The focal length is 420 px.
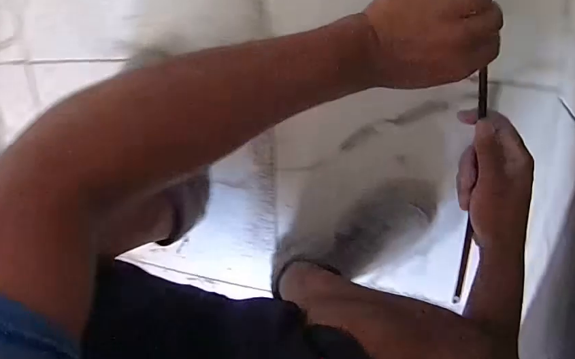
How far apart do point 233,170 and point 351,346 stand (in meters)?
0.359

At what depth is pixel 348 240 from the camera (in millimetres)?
508

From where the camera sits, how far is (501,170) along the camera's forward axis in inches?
12.92

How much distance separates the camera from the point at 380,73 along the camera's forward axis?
11.75 inches

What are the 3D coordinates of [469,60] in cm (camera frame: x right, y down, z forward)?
(14.0, -8.6, 28.6)

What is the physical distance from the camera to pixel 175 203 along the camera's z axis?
0.536m

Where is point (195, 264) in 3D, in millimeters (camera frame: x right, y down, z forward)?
(-159, 153, 720)

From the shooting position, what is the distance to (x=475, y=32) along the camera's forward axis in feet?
0.901

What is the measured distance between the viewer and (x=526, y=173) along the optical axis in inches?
12.96

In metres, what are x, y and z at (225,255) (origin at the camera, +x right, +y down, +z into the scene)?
(-0.102, 0.128, 0.688)

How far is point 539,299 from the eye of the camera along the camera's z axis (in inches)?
17.30

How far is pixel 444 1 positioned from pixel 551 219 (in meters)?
0.310

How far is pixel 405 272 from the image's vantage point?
2.041 ft

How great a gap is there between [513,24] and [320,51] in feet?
0.856

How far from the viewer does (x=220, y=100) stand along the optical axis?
9.53 inches
